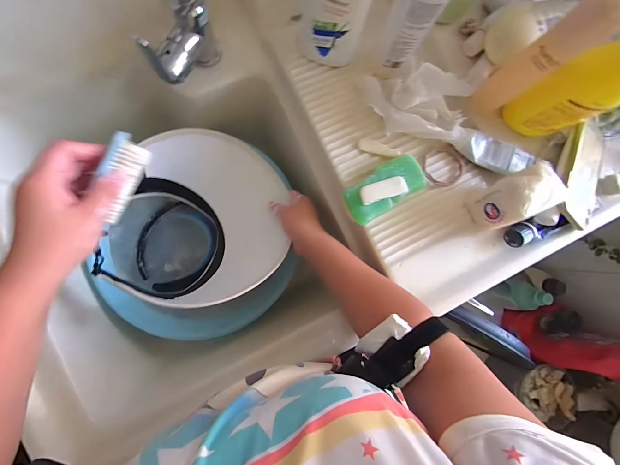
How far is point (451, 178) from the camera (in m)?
0.40
